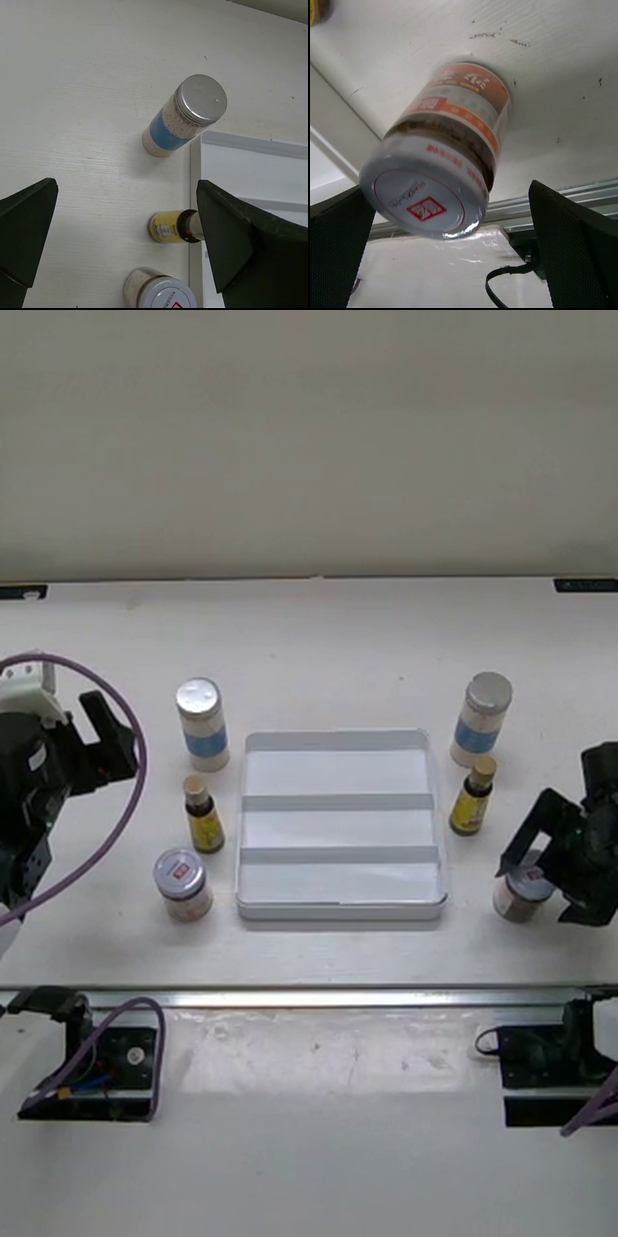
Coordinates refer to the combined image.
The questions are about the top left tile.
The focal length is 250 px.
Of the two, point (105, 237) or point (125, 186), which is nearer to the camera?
point (105, 237)

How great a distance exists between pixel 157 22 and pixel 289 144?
334mm

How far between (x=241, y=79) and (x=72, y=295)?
18.78 inches

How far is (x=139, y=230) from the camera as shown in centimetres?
36.6

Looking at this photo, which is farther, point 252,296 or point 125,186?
point 125,186

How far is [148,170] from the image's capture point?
39.8cm

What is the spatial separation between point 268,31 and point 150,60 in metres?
0.308

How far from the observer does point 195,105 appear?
0.279 metres

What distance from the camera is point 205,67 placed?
49.5 cm

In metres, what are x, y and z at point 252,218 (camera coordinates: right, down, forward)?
(0.034, 0.022, 0.088)

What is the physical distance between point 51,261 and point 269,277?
0.316 m

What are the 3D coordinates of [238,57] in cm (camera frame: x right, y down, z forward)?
(17.4, -19.8, 53.1)

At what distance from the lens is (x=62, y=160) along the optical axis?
1.178 ft

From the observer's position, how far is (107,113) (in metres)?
0.403

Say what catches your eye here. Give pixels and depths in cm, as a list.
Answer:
- blue jar [184,115]: 28.3 cm

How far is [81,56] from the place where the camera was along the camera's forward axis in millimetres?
418

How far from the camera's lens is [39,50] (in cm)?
39.7
